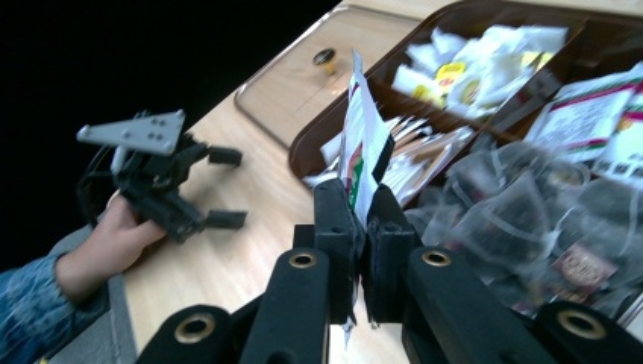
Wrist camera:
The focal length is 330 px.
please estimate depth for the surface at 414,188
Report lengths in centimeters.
Roughly 24.0 centimeters.

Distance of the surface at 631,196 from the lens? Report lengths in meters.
0.179 meters.

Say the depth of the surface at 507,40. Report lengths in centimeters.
Close to 29.6 centimeters.

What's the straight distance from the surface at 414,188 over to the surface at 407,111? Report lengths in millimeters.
About 103 millimeters, straight-line.

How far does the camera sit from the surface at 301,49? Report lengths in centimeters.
I'd say 52.5 centimeters.

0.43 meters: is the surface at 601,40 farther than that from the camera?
No

